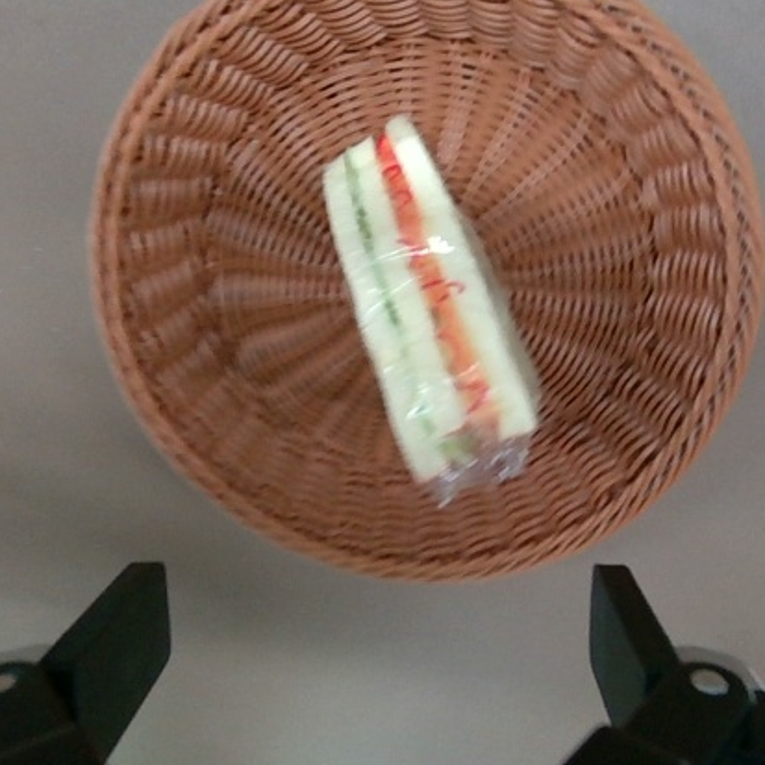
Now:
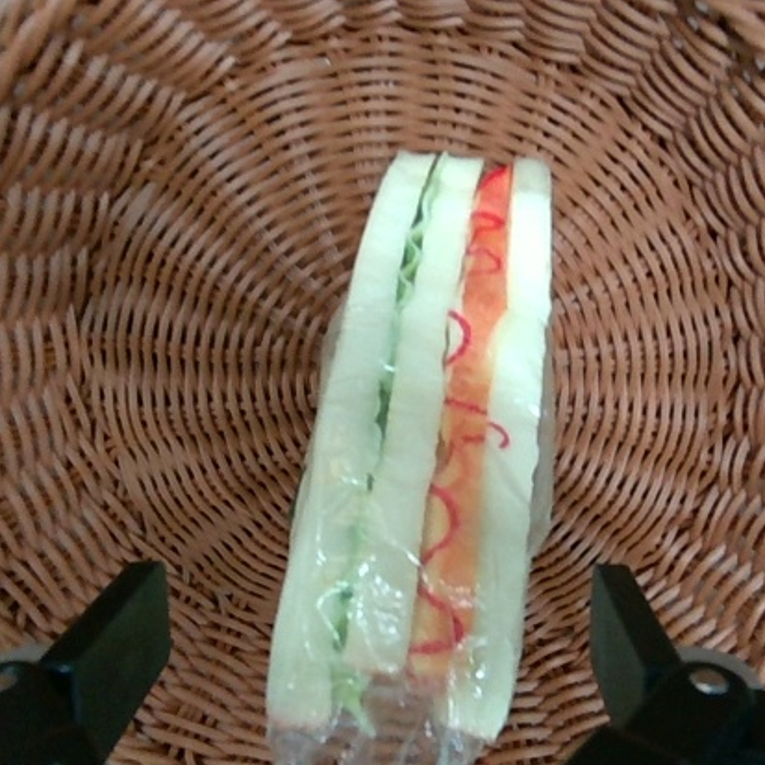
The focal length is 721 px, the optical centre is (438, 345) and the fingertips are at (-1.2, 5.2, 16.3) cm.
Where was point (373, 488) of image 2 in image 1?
[408, 353]
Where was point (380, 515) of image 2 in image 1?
[419, 363]
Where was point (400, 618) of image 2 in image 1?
[451, 403]
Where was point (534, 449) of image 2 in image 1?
[482, 285]
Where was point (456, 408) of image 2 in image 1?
[428, 287]
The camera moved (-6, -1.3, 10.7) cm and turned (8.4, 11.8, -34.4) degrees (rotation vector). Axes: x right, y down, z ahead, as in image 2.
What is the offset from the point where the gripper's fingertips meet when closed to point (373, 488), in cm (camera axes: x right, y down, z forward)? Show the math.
Same point in image 1: (408, 353)
Lens distortion: small
Without the rotation = (408, 353) rotated by (-8.4, -11.8, 34.4) degrees = (233, 392)
Shift in x = 233 - 373 = -140 px
Pixels from centre = 233 - 438 = -205 px
Depth = (focal length * move right - pixels from centre * move ahead) / shift = (721 * (-6) - (-205) * 10.7) / (-140) = (-4326 - (-2193.5)) / (-140) = -2132.5 / (-140) = 15.2 cm
Right of the camera = (x - centre x) * depth / focal length = (373 - 438) * 15.2 / 721 = -1.4 cm
Down from the camera = (y - centre y) * depth / focal length = (488 - 345) * 15.2 / 721 = 3.0 cm
Offset = (right, down, depth) - fingertips = (-1.4, 3.0, 15.2) - (-1.2, 5.2, 16.3) = (-0.2, -2.2, -1.1) cm
Between the fingers? no
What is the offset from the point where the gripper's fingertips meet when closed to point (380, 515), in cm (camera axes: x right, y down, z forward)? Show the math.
Same point in image 1: (419, 363)
Lens distortion: small
Without the rotation = (419, 363) rotated by (-8.4, -11.8, 34.4) degrees = (236, 407)
Shift in x = 236 - 380 = -144 px
Pixels from centre = 236 - 438 = -202 px
Depth = (focal length * move right - pixels from centre * move ahead) / shift = (721 * (-6) - (-202) * 10.7) / (-144) = (-4326 - (-2161.4)) / (-144) = -2164.6 / (-144) = 15.0 cm
Right of the camera = (x - centre x) * depth / focal length = (380 - 438) * 15.0 / 721 = -1.2 cm
Down from the camera = (y - centre y) * depth / focal length = (515 - 345) * 15.0 / 721 = 3.5 cm
Offset = (right, down, depth) - fingertips = (-1.2, 3.5, 15.0) - (-1.2, 5.2, 16.3) = (0.0, -1.7, -1.3) cm
Between the fingers? no
